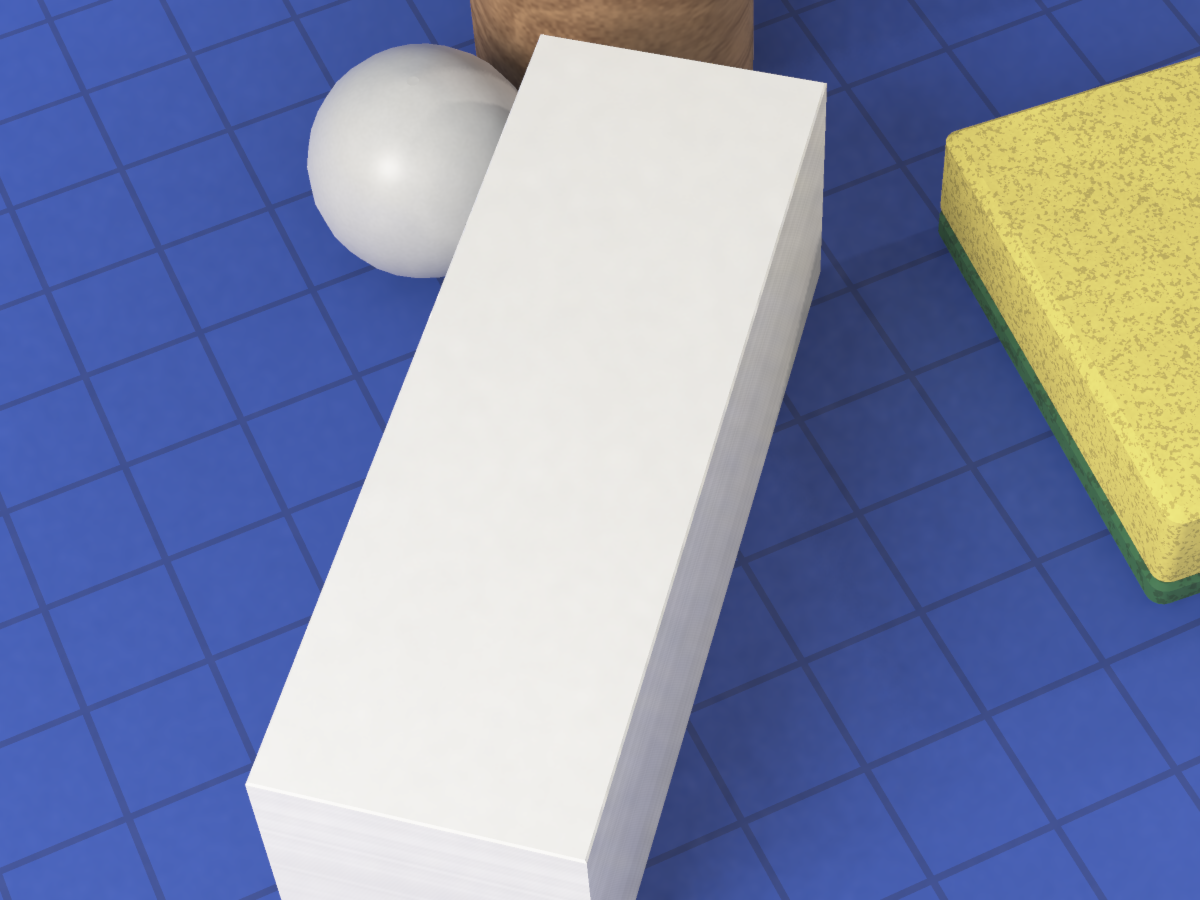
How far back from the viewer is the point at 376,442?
0.489m

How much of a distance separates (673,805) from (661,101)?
0.392 ft

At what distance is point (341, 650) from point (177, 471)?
9.6 cm

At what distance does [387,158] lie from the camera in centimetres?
47.8

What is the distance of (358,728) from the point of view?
395 mm

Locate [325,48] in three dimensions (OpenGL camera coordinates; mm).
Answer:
(-55, 81, -546)

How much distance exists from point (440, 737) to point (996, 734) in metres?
0.105

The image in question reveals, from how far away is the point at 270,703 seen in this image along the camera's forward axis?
45.8cm

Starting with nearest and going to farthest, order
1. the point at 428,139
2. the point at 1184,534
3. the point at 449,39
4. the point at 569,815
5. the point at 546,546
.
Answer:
the point at 569,815 < the point at 546,546 < the point at 1184,534 < the point at 428,139 < the point at 449,39

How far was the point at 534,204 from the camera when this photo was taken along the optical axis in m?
0.452

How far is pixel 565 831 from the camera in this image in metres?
0.384

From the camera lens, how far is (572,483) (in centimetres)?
41.9

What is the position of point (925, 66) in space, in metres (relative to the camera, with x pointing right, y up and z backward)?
(0.064, 0.076, -0.536)

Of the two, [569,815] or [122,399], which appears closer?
[569,815]

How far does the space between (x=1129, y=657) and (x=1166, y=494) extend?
0.031m

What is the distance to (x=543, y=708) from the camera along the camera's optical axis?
39.6cm

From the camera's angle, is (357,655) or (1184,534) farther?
(1184,534)
